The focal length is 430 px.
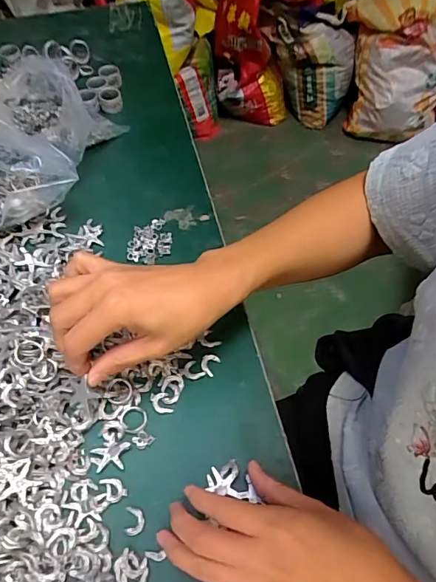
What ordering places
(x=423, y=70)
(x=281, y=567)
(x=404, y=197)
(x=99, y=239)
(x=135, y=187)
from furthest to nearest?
(x=423, y=70) > (x=135, y=187) > (x=99, y=239) > (x=404, y=197) > (x=281, y=567)

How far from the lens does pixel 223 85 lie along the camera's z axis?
1.673 meters

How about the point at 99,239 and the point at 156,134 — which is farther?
the point at 156,134

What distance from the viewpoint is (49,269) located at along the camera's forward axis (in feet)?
1.386

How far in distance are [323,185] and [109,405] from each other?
1453 mm

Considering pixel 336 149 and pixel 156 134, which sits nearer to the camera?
pixel 156 134

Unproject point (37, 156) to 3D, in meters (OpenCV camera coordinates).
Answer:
(-0.169, -0.124, 0.424)

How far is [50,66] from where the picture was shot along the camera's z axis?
45.4 centimetres

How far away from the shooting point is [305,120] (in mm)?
1764

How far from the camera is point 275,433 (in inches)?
13.08

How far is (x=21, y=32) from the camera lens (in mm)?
653

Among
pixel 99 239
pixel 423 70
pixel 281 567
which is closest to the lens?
pixel 281 567

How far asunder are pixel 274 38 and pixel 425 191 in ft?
4.997

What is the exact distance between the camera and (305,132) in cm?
175.0

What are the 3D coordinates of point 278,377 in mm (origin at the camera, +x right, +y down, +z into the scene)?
(163, 235, 1136)

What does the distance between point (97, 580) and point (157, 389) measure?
0.138 metres

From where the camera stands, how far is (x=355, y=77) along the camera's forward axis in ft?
5.487

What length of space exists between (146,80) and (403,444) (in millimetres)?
543

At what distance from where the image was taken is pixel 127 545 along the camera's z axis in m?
0.283

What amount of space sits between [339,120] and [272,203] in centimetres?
49.4

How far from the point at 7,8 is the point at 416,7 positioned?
1246mm

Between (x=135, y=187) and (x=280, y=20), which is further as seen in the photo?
(x=280, y=20)

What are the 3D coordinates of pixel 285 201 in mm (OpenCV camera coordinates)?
(236, -308, 1535)
